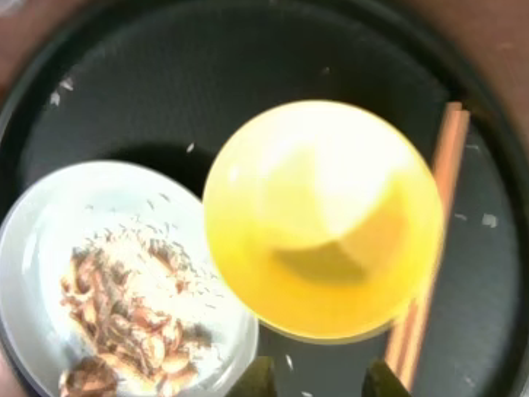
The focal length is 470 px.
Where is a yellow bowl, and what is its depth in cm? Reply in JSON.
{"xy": [325, 219], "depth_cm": 27.7}
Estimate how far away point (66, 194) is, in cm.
30.2
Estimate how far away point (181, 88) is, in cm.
28.3
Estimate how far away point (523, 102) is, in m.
0.249
